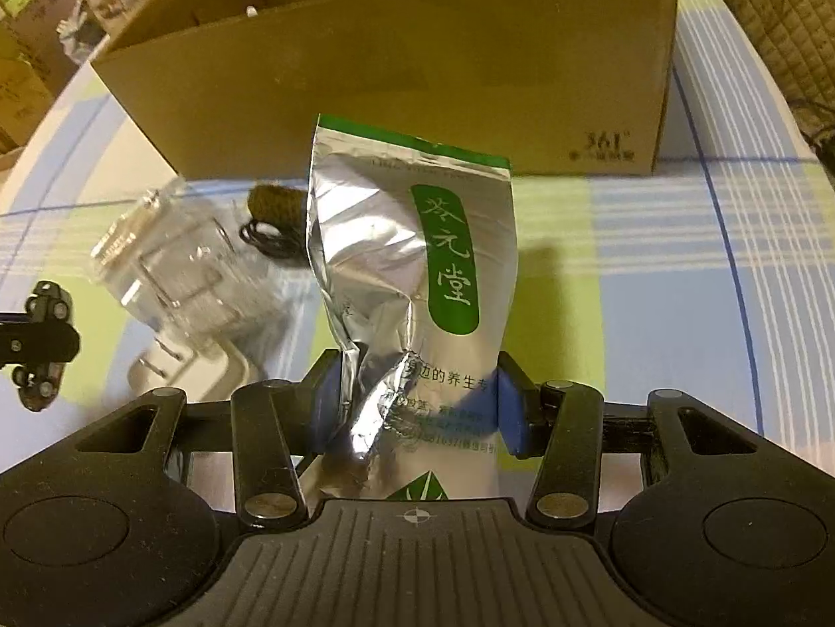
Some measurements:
**Question:** Placing cropped thumbnails of the silver tea pouch and the white plug side by side in their original left-to-right order, which would be at the left end, the white plug or the silver tea pouch?
**Answer:** the white plug

**Question:** After turning the picture upside down, would the white plug end up nearer the top edge than the silver tea pouch?
**Answer:** yes

**Question:** If the silver tea pouch tows the white plug behind it, which way is the pair heading in the image, left or right?
**Answer:** right

**Question:** If a photographer sorted just the white plug and the silver tea pouch into near and far layers, would the silver tea pouch go in the foreground or the background?
**Answer:** the foreground

